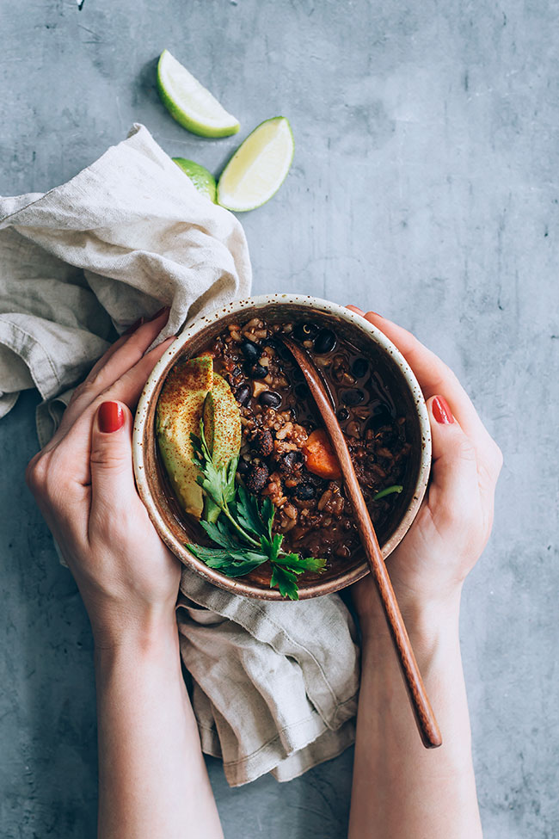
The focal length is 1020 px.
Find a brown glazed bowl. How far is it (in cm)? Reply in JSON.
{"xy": [280, 312], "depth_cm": 49.9}
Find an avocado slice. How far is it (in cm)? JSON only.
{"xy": [181, 426], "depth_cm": 49.4}
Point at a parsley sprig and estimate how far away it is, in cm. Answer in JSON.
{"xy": [243, 527], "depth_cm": 49.5}
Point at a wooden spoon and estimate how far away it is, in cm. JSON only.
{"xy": [371, 552], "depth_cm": 47.6}
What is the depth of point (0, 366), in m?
0.561
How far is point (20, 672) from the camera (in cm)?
57.8
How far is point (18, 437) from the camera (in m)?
0.581
